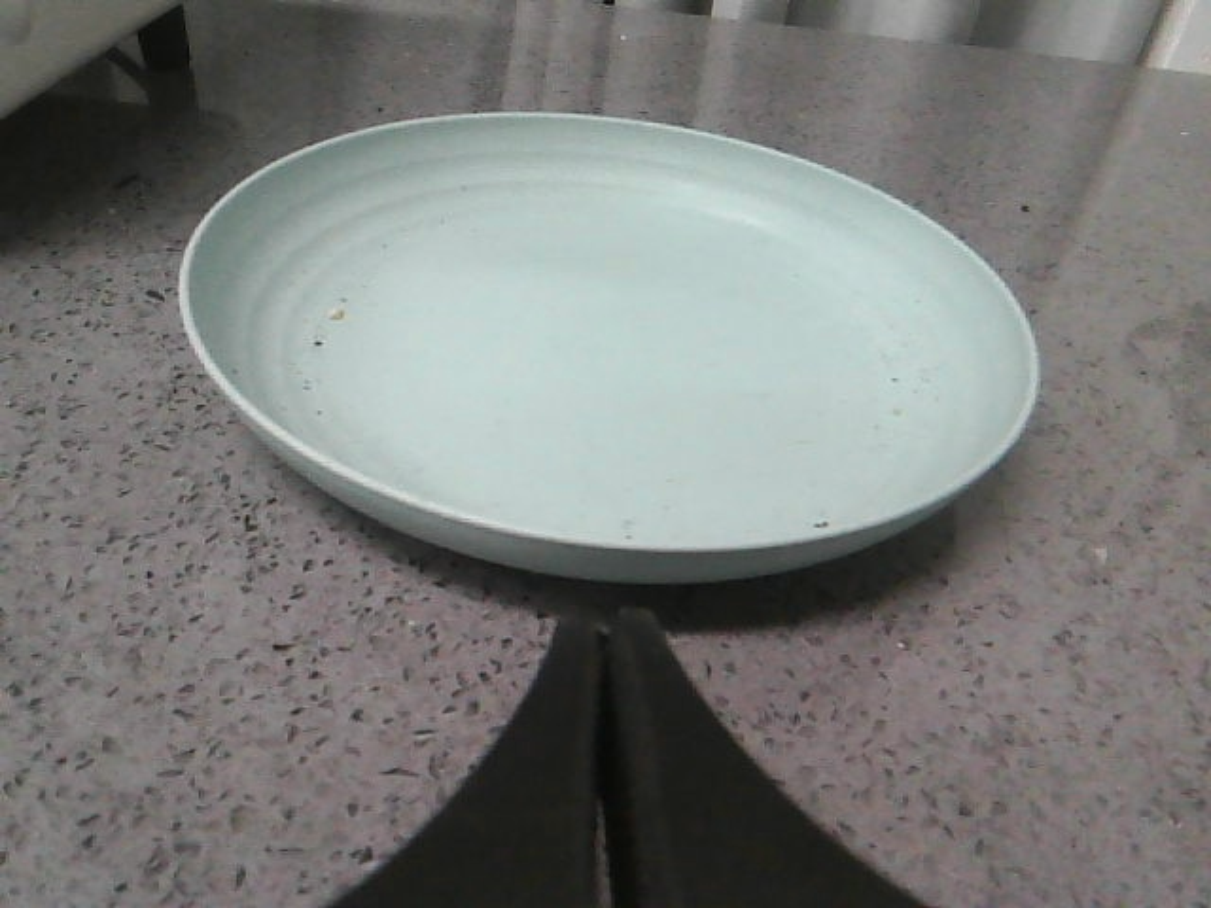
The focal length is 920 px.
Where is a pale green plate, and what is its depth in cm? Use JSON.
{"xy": [598, 349], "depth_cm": 24.9}
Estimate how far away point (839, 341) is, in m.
0.263
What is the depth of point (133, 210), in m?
0.291
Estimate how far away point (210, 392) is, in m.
0.223
